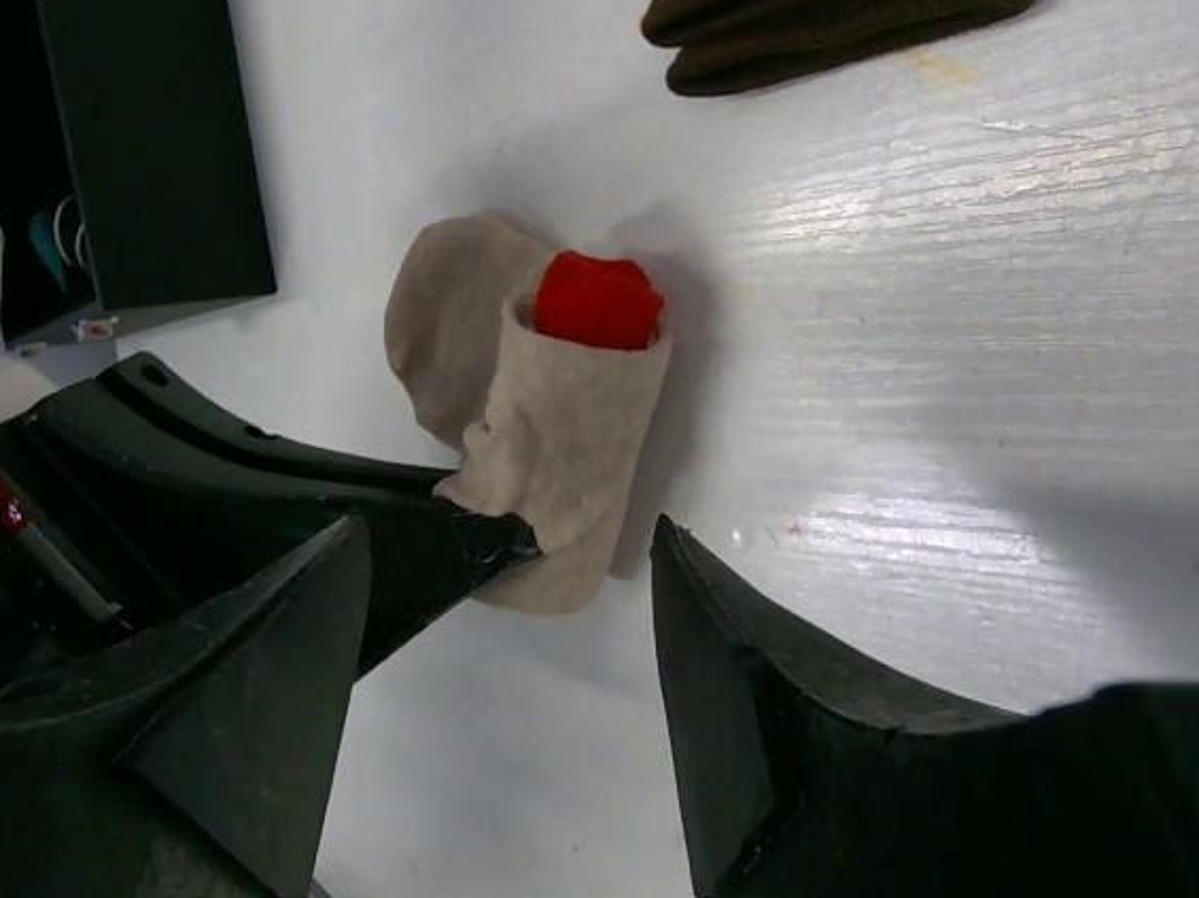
Q: To get the beige sock at [546, 417] over to the brown sock at [771, 9], would it have to go right or left in the image?
A: Right.
Q: Tell me whether the brown sock at [771, 9] needs to go down or up in the image to reach the beige sock at [546, 417].
A: Down.
Q: To get to the red fabric at [601, 304], what vertical direction in the photo does the brown sock at [771, 9] need to move in?
A: Down.
Q: Based on the image, is the red fabric at [601, 304] less than 5 cm across?
A: Yes.
